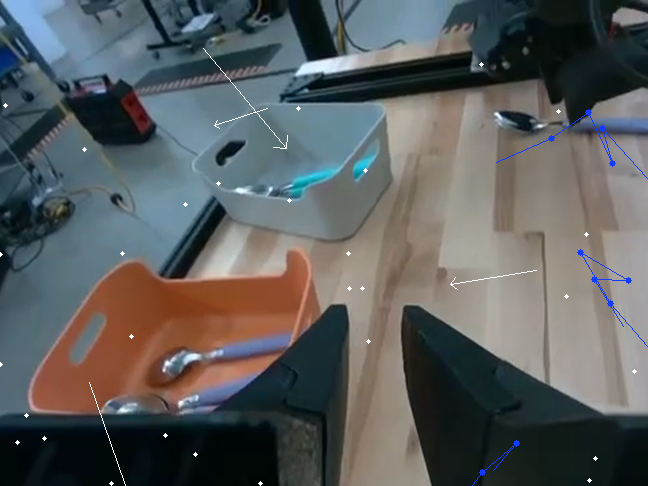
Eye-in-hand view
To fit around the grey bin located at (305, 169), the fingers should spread 21.8 centimeters.
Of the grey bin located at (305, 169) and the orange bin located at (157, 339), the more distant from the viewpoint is the grey bin.
